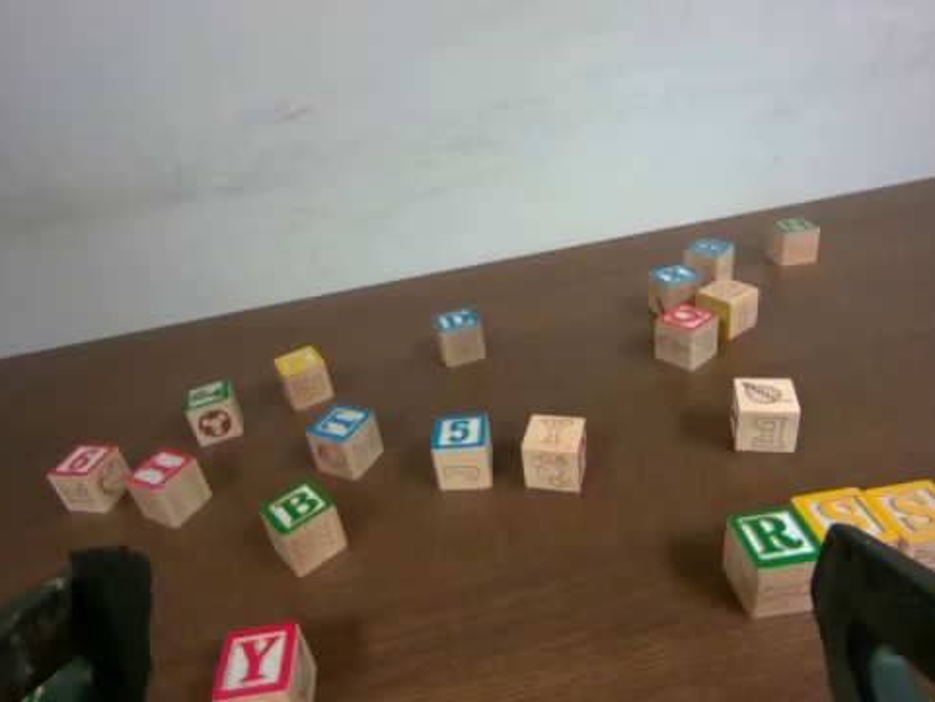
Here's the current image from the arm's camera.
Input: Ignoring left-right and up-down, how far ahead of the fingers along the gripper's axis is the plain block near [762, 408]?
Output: 21.5 cm
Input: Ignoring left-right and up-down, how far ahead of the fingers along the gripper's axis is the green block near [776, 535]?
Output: 13.2 cm
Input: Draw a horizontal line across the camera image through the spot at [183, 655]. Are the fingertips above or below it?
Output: Above
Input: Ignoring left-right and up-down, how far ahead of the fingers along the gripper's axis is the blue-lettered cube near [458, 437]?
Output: 22.3 cm
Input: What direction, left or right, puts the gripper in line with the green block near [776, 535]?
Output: Right
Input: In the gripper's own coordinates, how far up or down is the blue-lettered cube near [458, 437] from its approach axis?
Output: 12.4 cm down
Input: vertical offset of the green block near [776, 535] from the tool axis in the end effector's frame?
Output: 11.2 cm down
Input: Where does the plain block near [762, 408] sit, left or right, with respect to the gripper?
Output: Right
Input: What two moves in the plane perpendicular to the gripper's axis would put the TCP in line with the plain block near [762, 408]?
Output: 15.8 cm right, 10.0 cm down
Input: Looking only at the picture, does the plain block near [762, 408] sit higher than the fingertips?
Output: Yes
